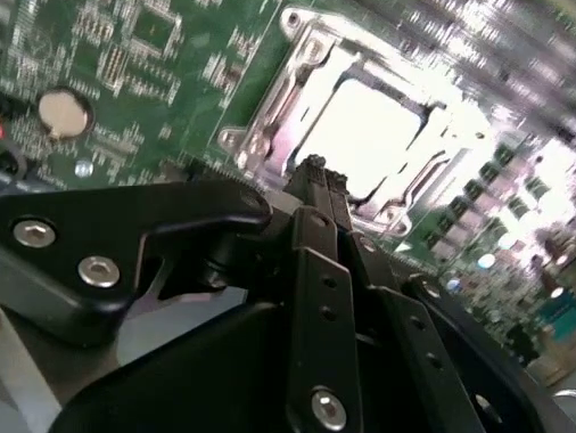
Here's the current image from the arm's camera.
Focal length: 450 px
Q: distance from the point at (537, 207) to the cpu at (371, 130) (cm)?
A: 9.0 cm.
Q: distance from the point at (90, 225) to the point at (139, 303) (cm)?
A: 2.0 cm.
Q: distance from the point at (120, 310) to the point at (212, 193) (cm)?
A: 4.4 cm.
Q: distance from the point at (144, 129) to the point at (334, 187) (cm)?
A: 9.6 cm.
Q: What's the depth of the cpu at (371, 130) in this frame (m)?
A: 0.188 m.
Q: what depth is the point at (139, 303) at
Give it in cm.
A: 9.1 cm.
